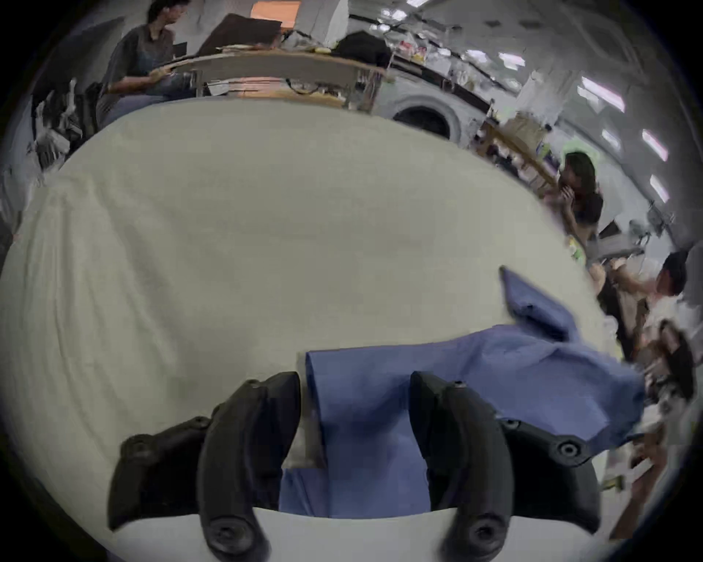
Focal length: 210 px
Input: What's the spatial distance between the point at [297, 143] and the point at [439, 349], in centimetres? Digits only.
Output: 32.4
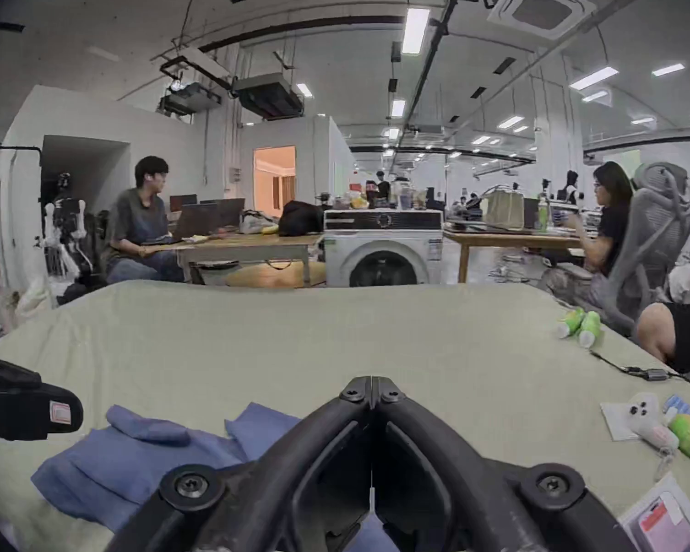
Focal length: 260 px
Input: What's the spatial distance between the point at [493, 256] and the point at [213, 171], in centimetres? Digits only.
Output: 618.2
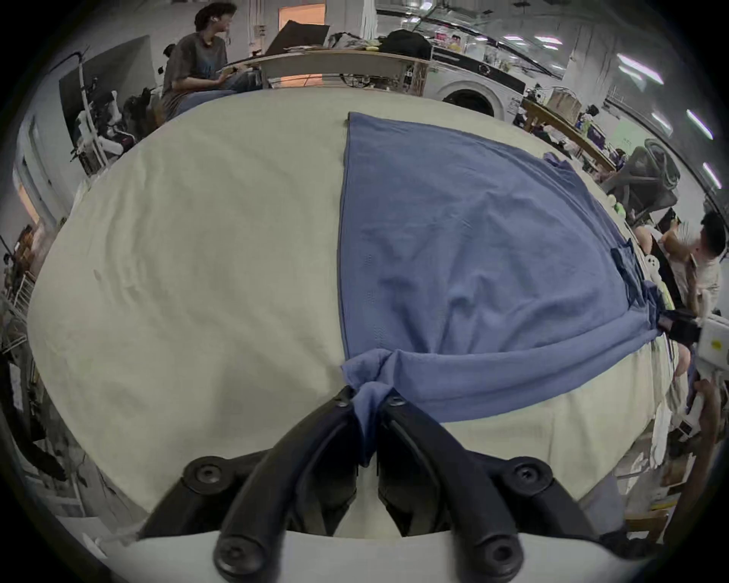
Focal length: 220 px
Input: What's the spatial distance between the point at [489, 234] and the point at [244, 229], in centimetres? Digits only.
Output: 22.4
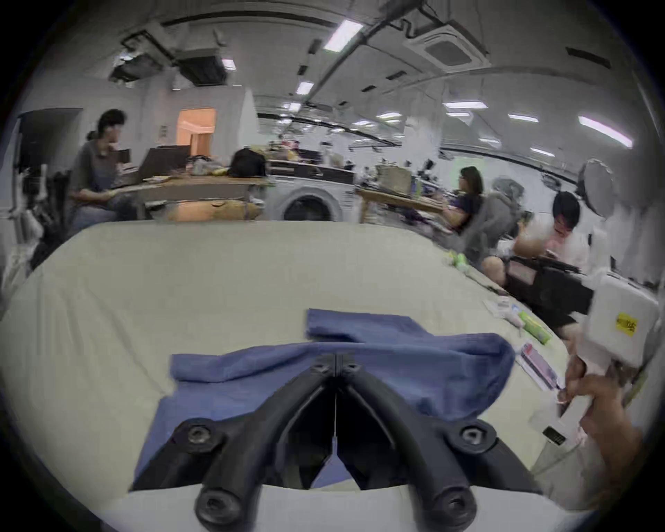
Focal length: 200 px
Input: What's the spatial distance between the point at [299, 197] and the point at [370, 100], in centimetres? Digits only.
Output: 823.9
